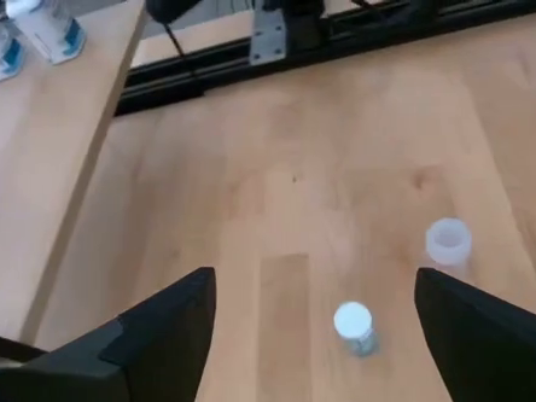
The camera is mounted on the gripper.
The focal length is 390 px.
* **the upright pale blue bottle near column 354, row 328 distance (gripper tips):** 17.2 centimeters
